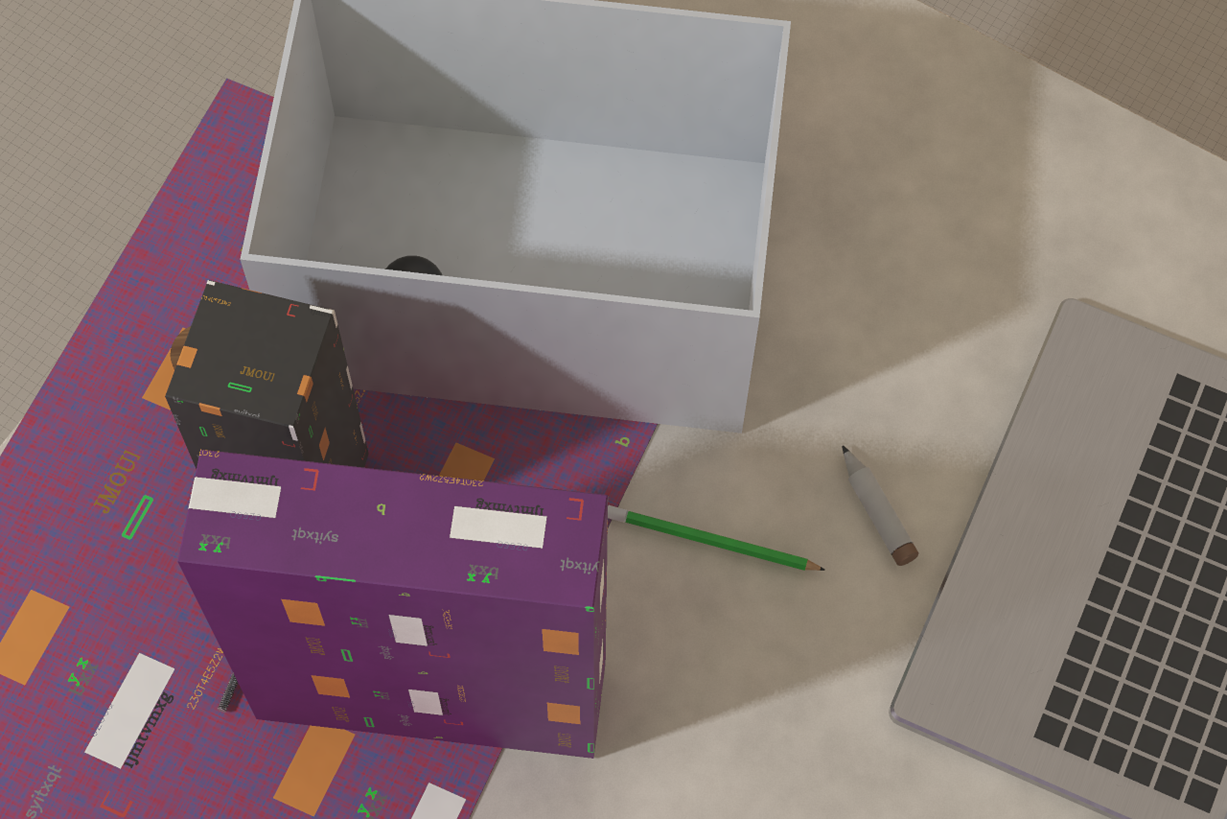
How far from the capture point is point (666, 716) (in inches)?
54.56

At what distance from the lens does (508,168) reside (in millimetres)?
1529

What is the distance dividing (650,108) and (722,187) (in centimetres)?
7.8

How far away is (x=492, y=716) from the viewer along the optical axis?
1.313 metres

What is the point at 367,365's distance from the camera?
1.432m

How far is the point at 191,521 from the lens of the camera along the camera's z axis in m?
1.127

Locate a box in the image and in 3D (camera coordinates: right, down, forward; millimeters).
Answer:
[404,599], at (-104, 94, 1133)

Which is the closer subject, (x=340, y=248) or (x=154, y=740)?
(x=154, y=740)

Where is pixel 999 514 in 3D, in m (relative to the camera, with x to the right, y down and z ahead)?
(0.241, 0.066, 1.427)

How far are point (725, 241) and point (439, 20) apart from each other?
0.241 m

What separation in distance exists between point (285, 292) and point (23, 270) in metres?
1.194

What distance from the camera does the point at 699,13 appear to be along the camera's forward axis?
138.2cm

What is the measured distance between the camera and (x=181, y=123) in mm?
2529

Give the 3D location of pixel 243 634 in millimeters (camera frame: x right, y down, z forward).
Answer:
(-197, 120, 1220)

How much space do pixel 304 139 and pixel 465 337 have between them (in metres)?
0.180

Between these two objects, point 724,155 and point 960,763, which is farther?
point 724,155

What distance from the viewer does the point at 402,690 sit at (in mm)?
1283

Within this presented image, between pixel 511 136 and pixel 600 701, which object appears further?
pixel 511 136
